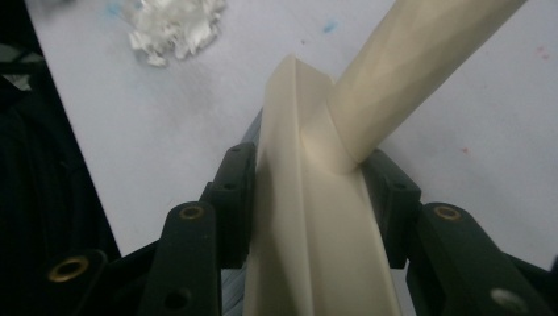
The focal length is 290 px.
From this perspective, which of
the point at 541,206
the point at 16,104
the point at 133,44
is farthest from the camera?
the point at 16,104

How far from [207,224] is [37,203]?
0.30 meters

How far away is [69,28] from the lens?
0.958 ft

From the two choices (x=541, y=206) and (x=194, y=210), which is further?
(x=541, y=206)

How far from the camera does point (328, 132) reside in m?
0.09

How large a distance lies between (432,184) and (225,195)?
148mm

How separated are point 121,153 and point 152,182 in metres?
0.04

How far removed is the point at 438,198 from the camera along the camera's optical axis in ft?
0.56

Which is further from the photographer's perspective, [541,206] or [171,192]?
[171,192]

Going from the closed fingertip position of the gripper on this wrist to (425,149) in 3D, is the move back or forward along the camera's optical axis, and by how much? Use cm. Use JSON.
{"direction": "forward", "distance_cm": 6.9}

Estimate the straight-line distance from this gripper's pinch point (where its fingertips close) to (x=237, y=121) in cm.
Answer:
11.7

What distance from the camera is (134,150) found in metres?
0.23

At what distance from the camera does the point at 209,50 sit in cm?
24.1

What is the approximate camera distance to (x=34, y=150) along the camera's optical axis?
289 mm

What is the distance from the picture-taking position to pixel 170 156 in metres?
0.22

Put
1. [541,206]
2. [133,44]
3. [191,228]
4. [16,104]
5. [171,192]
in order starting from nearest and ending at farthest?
[191,228]
[541,206]
[171,192]
[133,44]
[16,104]

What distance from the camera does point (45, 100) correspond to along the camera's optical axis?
1.064 ft

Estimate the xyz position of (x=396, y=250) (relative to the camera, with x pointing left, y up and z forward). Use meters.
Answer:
(-0.033, -0.026, 0.080)

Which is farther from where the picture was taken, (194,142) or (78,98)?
(78,98)

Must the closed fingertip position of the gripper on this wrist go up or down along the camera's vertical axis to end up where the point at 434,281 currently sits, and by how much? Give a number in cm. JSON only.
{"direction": "down", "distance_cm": 2.1}

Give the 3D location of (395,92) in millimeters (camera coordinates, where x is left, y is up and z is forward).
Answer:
(-29, 16, 71)

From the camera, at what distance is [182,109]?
0.760 feet

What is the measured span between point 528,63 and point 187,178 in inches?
9.52

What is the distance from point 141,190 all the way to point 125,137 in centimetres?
5.0

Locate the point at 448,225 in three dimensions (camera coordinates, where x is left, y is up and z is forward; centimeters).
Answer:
(-4.0, -1.6, 6.7)

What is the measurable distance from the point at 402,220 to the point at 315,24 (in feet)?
0.63

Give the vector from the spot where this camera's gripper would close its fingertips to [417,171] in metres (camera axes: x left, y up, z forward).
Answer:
(-0.078, -0.002, 0.066)
